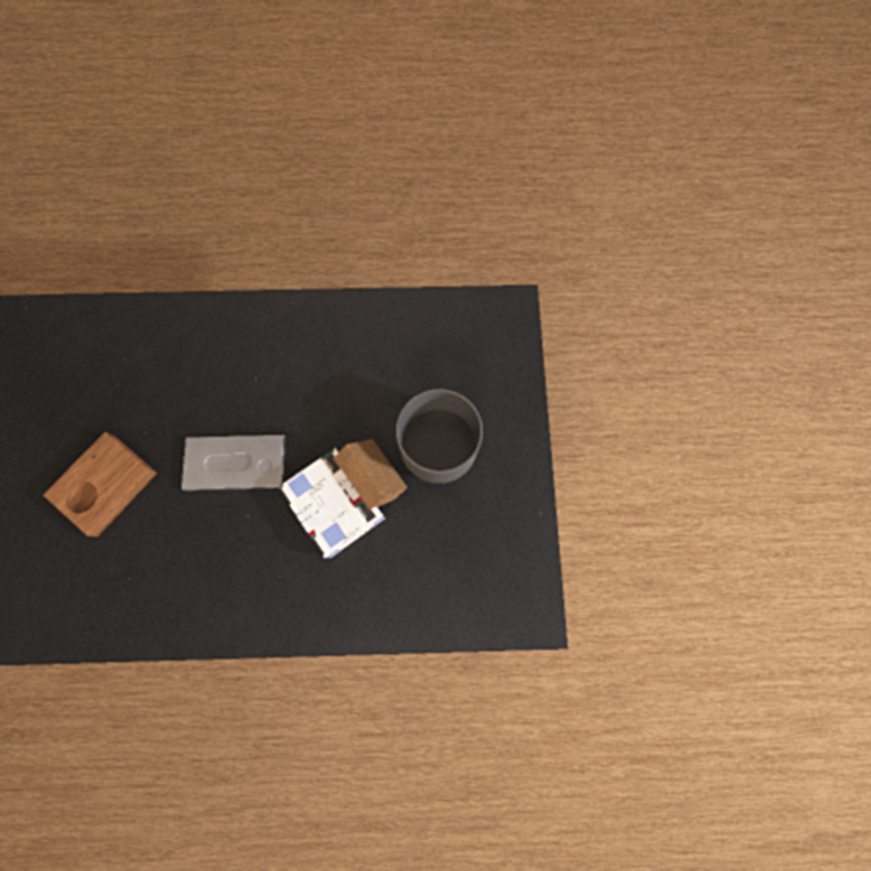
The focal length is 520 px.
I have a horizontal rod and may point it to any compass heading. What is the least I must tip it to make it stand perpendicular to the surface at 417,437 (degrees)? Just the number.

90

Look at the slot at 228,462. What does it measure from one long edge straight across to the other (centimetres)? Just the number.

2.9

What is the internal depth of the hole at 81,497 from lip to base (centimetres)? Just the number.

1.9

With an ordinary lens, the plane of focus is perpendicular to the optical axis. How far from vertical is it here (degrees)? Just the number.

76

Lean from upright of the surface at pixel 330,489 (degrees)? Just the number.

90

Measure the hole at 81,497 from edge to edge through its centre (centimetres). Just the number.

5.2

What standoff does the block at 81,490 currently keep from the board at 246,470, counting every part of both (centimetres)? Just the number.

5.2

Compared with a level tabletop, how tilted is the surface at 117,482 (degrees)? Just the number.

0

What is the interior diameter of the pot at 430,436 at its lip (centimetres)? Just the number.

12.8

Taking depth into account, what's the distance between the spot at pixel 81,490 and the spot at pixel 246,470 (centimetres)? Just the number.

27.7

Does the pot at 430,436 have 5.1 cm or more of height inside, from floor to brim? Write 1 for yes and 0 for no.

1

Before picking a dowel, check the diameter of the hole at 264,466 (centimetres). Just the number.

2.6

